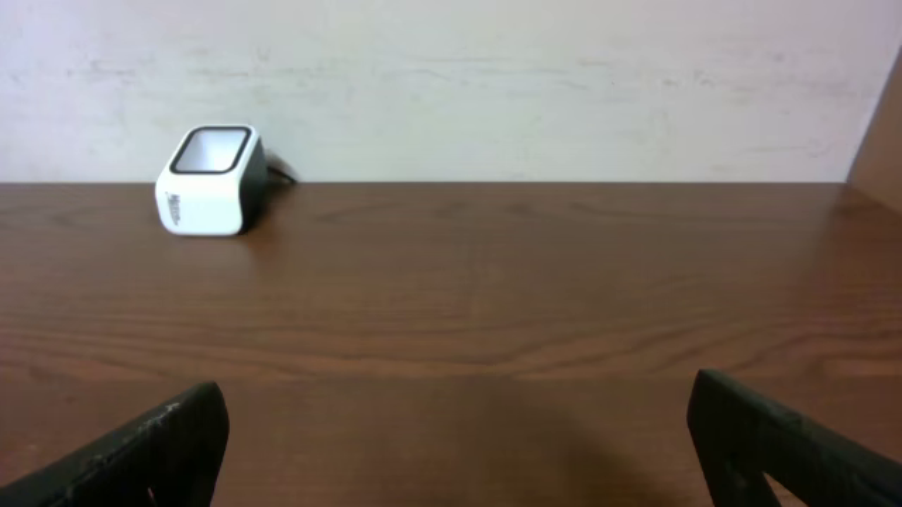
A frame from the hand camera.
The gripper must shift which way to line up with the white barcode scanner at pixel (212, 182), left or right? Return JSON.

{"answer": "left"}

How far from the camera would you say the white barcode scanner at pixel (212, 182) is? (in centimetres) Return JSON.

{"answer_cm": 46.0}

